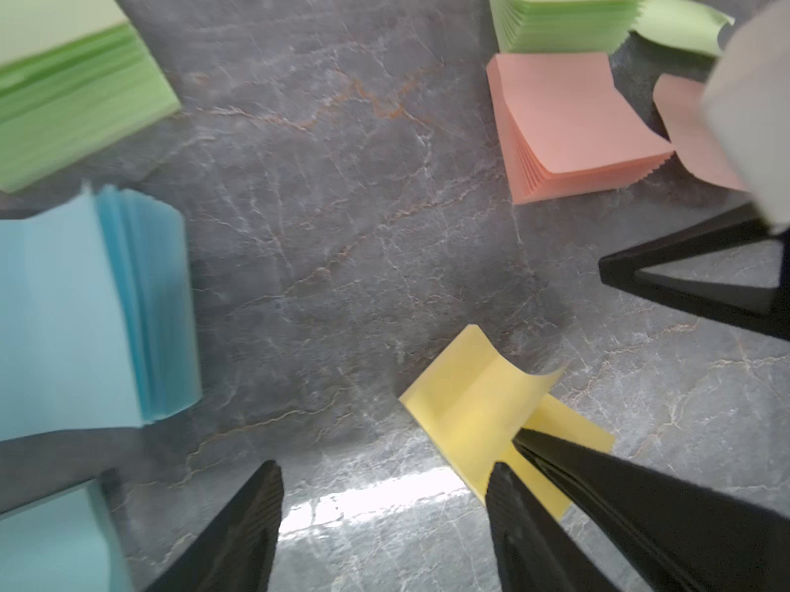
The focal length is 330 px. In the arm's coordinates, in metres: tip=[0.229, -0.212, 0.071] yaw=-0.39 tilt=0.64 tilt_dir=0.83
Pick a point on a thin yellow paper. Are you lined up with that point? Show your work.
Thin yellow paper: pixel (472, 399)
Where the gripper would land if lowered vertically: (347, 425)
Offset right in the picture ≈ 0.059 m
Offset up in the picture ≈ 0.010 m
Picture right, in the arm's axes = (cos(yaw), sin(yaw)) = (cos(-0.39), sin(-0.39)) = (0.925, -0.380)
Picture up, in the arm's axes = (-sin(yaw), cos(yaw)) = (0.380, 0.925)
Move = offset right * picture right + offset up * picture up = 0.059 * (0.925, -0.380) + 0.010 * (0.380, 0.925) = (0.058, -0.013) m
Target = tip + move = (0.229, -0.212) + (0.058, -0.013) = (0.287, -0.225) m
Distance to move = sqrt(0.058^2 + (-0.013)^2) = 0.059 m
Lined up (within 0.02 m)? 0.059 >= 0.02, so no
